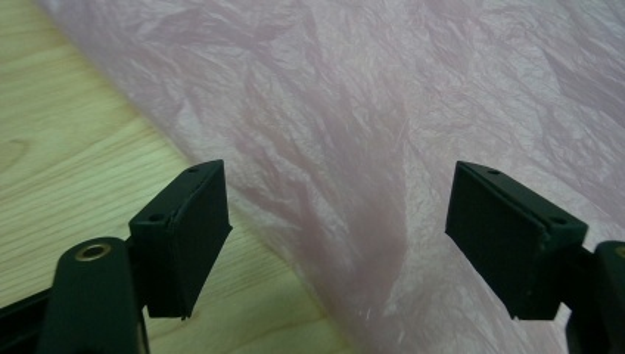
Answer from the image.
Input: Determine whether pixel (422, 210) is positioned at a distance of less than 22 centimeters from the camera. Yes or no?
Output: yes
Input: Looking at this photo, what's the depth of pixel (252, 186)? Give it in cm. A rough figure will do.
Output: 13 centimeters
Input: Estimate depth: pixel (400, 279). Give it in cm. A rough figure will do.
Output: 12 centimeters
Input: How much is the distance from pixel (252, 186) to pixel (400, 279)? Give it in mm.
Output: 67 millimeters
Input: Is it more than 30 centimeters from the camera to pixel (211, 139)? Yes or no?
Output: no
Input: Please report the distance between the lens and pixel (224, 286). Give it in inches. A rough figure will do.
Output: 4 inches
